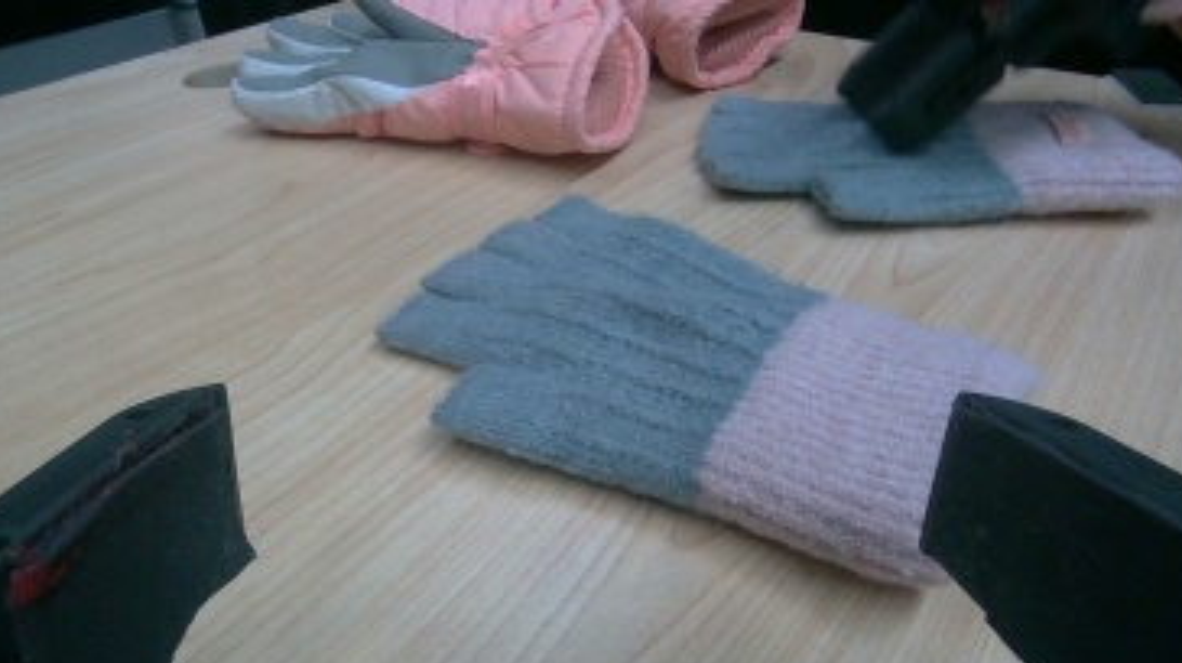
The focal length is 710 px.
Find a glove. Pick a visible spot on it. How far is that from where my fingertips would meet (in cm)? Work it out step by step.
Where the fingertips would meet: pixel (576, 437), depth ≈ 11.4 cm
Glove: pixel (517, 73), depth ≈ 28.2 cm
Ahead = object depth - fingertip depth = 28.2 - 11.4 = 16.8 cm
Right of the fingertips ≈ -0.9 cm
Down from the fingertips ≈ -13.5 cm
Distance = √(ahead² + right² + down²) = √(16.8² + (-0.9)² + (-13.5)²) = 21.6 cm
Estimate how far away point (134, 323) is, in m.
0.225
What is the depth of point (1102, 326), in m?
0.199
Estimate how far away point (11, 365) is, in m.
0.212
